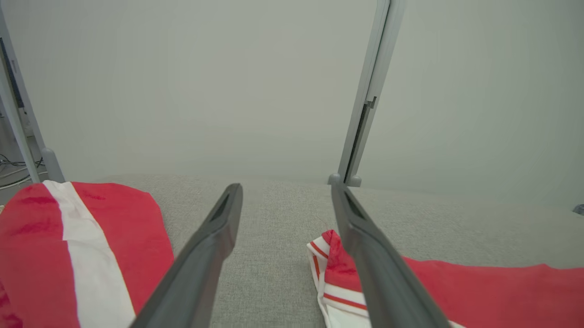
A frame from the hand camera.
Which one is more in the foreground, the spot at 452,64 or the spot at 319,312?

the spot at 319,312

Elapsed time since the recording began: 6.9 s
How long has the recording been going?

6.9 s

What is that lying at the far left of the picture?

It's a piece of red fabric with a broad white stripe, probably a garment.

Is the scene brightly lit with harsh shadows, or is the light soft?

Soft, even light

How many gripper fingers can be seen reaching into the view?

Two

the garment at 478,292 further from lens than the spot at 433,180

no

